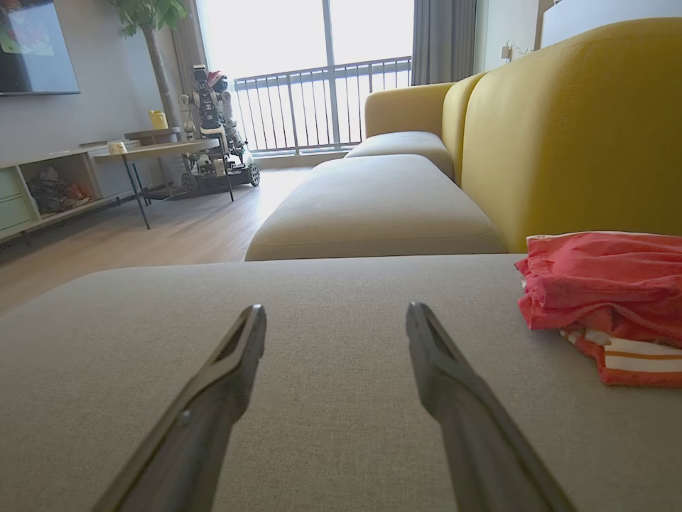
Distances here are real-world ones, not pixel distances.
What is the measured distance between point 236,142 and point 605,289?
3167 mm

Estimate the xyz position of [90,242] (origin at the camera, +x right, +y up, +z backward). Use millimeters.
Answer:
(-1514, 82, -2075)

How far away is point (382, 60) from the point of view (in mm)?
3720

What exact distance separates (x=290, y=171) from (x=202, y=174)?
956mm

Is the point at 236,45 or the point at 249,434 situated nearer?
the point at 249,434

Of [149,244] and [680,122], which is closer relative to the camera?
[680,122]

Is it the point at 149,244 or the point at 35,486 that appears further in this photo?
the point at 149,244

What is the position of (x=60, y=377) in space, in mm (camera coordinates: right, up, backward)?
(-271, -117, -327)

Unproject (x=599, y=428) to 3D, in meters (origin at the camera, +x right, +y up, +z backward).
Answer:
(0.171, -0.114, -0.235)

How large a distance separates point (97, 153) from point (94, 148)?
0.155 ft

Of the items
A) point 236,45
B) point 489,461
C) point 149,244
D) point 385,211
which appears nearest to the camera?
point 489,461

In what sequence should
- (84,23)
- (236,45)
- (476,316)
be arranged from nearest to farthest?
(476,316) → (84,23) → (236,45)

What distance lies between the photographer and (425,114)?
2709 millimetres

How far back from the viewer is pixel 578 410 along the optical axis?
248 millimetres

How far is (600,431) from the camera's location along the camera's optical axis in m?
0.233

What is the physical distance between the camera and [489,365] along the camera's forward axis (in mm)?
293

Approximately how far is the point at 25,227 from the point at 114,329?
7.212ft

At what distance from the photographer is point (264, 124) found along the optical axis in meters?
4.181

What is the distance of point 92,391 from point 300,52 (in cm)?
427.6

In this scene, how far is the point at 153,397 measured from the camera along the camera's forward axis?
0.958ft

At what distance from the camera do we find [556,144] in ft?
1.980

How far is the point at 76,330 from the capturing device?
404 millimetres

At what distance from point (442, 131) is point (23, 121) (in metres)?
2.925
